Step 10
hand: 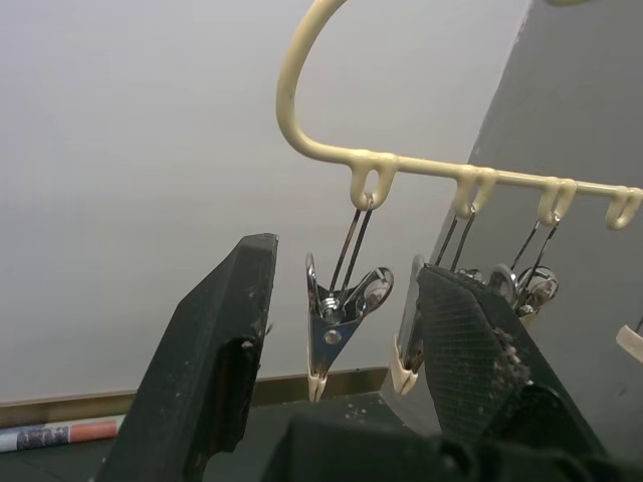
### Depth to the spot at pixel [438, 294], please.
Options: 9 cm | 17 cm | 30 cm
9 cm

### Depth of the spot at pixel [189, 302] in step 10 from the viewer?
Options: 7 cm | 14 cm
7 cm

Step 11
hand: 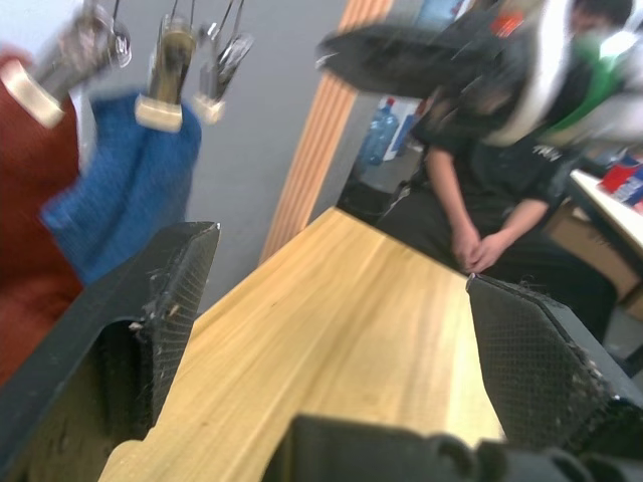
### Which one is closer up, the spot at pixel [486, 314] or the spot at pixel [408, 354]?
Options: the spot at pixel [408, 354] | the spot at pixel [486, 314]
the spot at pixel [486, 314]

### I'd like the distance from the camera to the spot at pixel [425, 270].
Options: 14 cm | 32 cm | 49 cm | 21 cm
49 cm

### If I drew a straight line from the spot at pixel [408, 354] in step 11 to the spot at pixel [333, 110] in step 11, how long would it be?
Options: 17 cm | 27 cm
27 cm

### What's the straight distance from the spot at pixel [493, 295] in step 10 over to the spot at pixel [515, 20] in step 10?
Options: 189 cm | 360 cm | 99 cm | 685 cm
99 cm

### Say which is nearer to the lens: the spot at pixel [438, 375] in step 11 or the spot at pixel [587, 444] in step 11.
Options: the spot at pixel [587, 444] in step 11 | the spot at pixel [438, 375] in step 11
the spot at pixel [587, 444] in step 11

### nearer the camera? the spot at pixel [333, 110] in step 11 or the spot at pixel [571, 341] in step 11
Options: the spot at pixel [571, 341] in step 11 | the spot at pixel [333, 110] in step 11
the spot at pixel [571, 341] in step 11

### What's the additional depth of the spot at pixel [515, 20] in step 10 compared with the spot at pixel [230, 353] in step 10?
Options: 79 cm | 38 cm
79 cm

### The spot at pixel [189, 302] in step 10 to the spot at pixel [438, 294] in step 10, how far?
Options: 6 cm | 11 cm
6 cm

